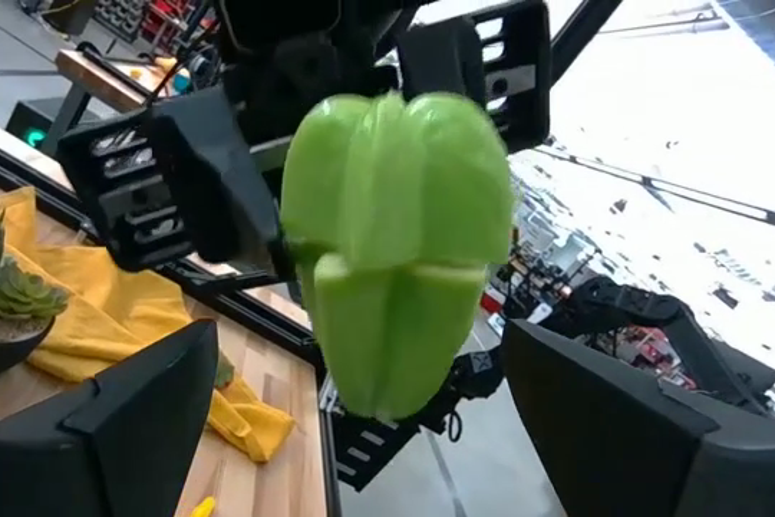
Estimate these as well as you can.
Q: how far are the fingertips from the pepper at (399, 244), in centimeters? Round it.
3 cm.

